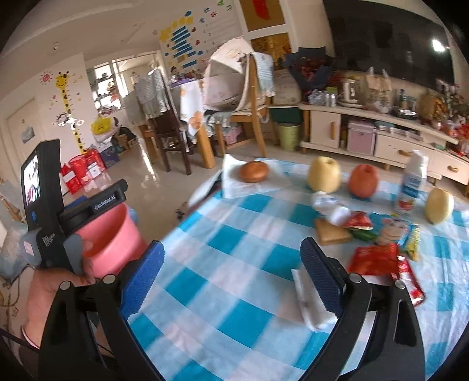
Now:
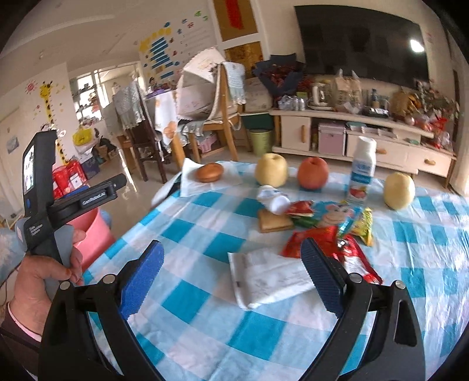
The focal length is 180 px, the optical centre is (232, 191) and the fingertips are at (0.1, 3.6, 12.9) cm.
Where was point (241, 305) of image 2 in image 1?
[310, 326]
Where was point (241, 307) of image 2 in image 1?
[310, 329]
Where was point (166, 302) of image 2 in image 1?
[224, 325]
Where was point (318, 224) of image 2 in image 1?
[377, 239]
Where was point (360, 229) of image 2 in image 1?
[410, 245]
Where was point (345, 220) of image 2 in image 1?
[401, 237]
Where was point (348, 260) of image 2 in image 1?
[402, 276]
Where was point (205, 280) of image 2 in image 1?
[266, 298]
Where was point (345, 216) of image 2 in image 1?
[402, 232]
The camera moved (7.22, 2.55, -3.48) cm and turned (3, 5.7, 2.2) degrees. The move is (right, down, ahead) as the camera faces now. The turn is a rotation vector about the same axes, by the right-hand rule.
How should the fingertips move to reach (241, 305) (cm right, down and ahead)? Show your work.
In image 1: (310, 326)
Lens distortion: too large to triangulate
Depth: about 18.9 cm
Right of the camera: about 1.1 cm
Down from the camera: about 14.0 cm
From the fingertips = (right, down, depth) - fingertips = (1.1, 14.0, 18.9) - (0.1, 3.6, 12.9) = (1.0, 10.4, 6.0) cm
Would the fingertips close on that exact spot? no
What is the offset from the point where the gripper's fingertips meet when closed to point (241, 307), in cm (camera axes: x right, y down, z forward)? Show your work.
In image 1: (310, 329)
Lens distortion: too large to triangulate
Depth: about 18.8 cm
Right of the camera: about 1.2 cm
Down from the camera: about 14.3 cm
From the fingertips = (right, down, depth) - fingertips = (1.2, 14.3, 18.8) - (0.1, 3.6, 12.9) = (1.1, 10.7, 5.9) cm
Would the fingertips close on that exact spot? no
